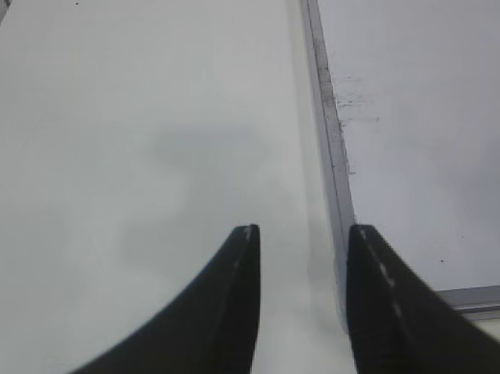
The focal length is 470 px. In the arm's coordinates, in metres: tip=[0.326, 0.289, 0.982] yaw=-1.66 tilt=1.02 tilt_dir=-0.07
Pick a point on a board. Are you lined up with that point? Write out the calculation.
Board: at (462, 46)
Where the gripper would land, going straight down: below the image
Offset right in the image ≈ 0.146 m
Offset up in the image ≈ 0.290 m
Image right, in the arm's axes = (cos(yaw), sin(yaw)) = (cos(-1.66), sin(-1.66)) = (-0.089, -0.996)
Image up, in the arm's axes = (-sin(yaw), cos(yaw)) = (0.996, -0.089)
Move = offset right · image right + offset up · image up = 0.146 · (-0.089, -0.996) + 0.290 · (0.996, -0.089) = (0.276, -0.171) m
Goal = tip + move = (0.326, 0.289) + (0.276, -0.171) = (0.602, 0.118) m
Length of the move = √(0.276² + (-0.171)²) = 0.325 m
Lined up (within 0.02 m)? 0.325 ≥ 0.02, so no
